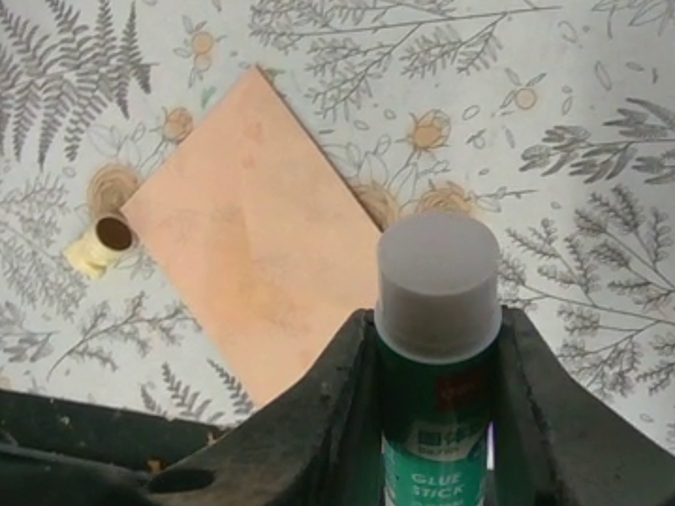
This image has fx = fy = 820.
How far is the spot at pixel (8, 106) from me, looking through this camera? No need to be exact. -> Roughly 49 centimeters.
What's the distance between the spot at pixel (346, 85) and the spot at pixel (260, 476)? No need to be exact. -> Roughly 33 centimeters.
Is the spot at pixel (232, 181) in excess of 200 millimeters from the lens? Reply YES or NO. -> YES.
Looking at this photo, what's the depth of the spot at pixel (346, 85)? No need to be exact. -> Roughly 39 centimeters.
